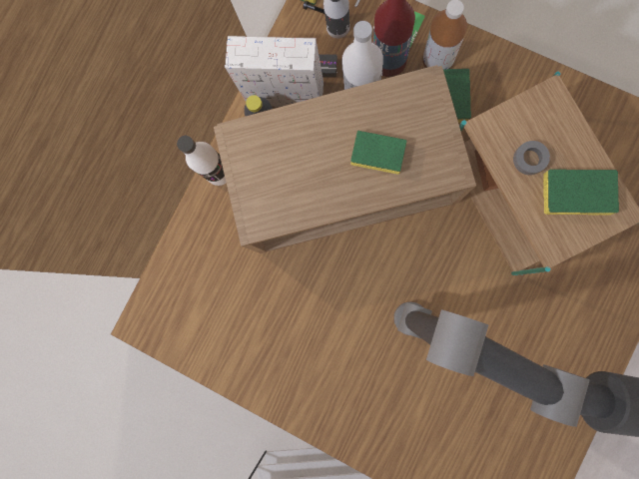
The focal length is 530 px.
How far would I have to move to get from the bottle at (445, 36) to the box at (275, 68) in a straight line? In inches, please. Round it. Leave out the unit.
13
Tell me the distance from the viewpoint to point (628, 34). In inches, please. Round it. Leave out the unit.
81
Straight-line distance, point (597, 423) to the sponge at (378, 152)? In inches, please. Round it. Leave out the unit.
21
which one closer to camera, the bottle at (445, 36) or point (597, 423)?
point (597, 423)
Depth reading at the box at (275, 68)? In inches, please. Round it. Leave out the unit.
39
